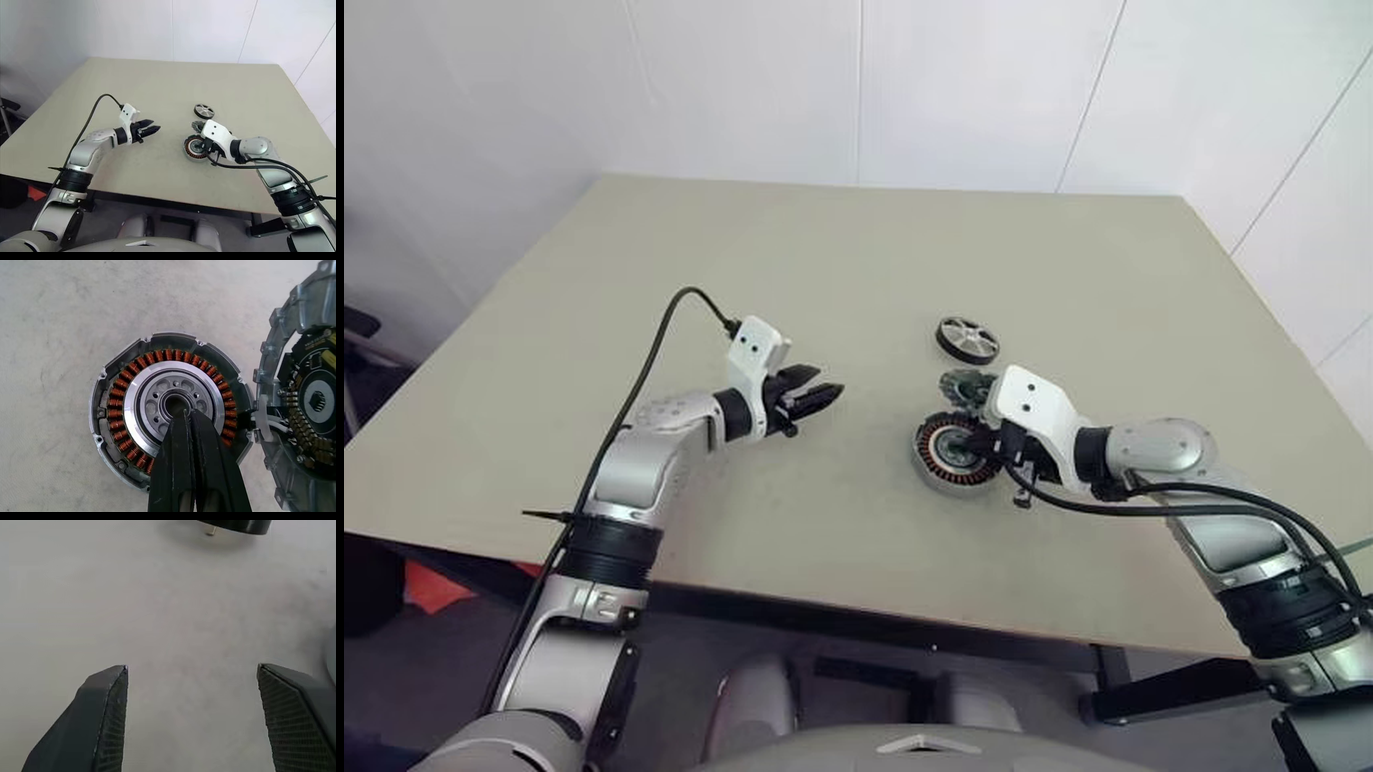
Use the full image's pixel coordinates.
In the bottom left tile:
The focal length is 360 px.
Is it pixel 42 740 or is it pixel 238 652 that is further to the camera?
pixel 238 652

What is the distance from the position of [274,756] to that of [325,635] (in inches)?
5.76

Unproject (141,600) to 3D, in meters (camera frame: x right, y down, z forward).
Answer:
(-0.016, -0.027, 0.208)

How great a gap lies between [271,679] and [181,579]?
0.489ft

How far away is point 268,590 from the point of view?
0.790 ft

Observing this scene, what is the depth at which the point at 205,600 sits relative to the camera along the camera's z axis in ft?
0.727

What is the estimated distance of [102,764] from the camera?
6.6 centimetres

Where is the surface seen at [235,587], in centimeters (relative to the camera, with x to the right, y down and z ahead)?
(4.4, -3.9, 23.8)

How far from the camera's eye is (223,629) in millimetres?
205

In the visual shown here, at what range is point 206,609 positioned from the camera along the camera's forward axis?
214mm

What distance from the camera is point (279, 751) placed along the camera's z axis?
8.9cm

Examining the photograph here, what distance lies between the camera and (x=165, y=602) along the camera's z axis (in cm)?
21.2

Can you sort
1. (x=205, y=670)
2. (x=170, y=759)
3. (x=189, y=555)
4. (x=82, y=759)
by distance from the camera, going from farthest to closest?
1. (x=189, y=555)
2. (x=205, y=670)
3. (x=170, y=759)
4. (x=82, y=759)

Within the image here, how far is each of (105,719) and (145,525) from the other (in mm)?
230

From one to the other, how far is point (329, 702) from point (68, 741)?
52mm

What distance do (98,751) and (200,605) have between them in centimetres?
16.2

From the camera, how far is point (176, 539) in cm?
26.7

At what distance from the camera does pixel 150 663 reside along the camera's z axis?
6.89 inches

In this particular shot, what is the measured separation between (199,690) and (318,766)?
0.339 feet

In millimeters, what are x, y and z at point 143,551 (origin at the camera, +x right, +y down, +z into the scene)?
(-17, -66, 247)

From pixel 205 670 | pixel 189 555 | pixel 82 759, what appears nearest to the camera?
pixel 82 759

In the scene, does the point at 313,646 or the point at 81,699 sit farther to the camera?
the point at 313,646
